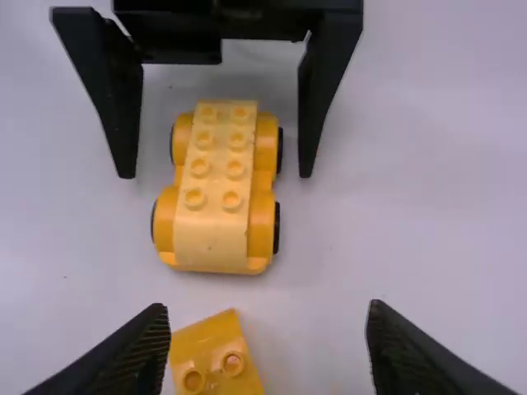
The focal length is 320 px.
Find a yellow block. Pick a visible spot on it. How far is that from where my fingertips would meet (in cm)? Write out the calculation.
Where the fingertips would meet: pixel (266, 319), depth: about 9.5 cm
Yellow block: pixel (212, 356), depth: about 12.8 cm
Ahead = object depth - fingertip depth = 12.8 - 9.5 = 3.3 cm
Right of the fingertips: about -2.2 cm
Down from the fingertips: about 2.7 cm
Total distance = sqrt(ahead^2 + right^2 + down^2) = sqrt(3.3^2 + (-2.2)^2 + 2.7^2) = 4.8 cm
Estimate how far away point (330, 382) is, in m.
0.14
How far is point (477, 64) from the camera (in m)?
0.24
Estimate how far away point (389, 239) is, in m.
0.18
